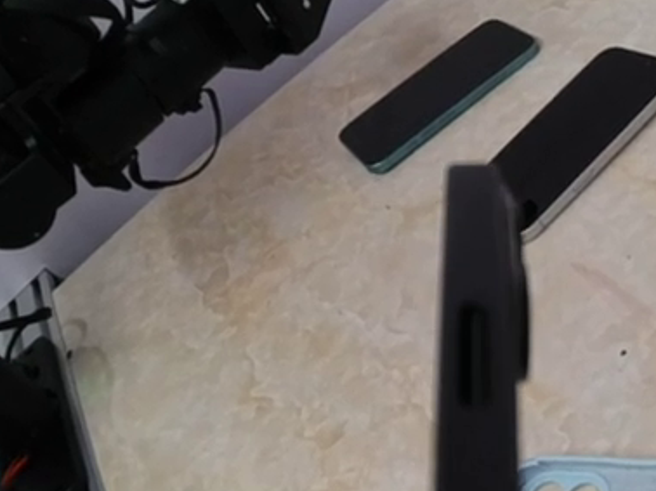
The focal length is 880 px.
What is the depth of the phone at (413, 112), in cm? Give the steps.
Real span ~ 14.6 cm
Edges: (356, 157), (519, 30)
Apparent span = sqrt((519 - 356)**2 + (157 - 30)**2) = 207 px
Depth = focal length * real span / apparent span = 880 * 14.6 / 207 = 62.1 cm
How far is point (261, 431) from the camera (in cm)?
49.3
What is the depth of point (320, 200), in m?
0.607
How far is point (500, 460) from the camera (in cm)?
7.9
